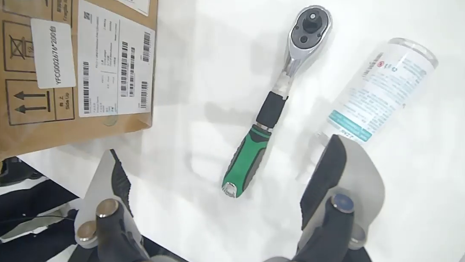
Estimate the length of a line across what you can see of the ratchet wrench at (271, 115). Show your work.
True size ≈ 20.5 cm
Edge pixels: (234, 197), (321, 6)
Size in pixels = √((321 − 234)² + (197 − 6)²) = 210 px
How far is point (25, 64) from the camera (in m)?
0.139
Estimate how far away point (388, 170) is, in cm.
18.8
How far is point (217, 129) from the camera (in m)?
0.250
